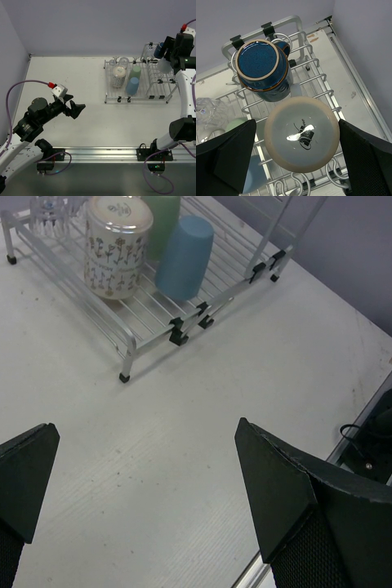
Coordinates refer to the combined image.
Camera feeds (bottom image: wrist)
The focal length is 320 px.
the rack @ (140, 330) depth:
525 millimetres
width (the blue tumbler @ (181, 247)):
67 millimetres
the blue tumbler @ (181, 247) long side:
122 millimetres
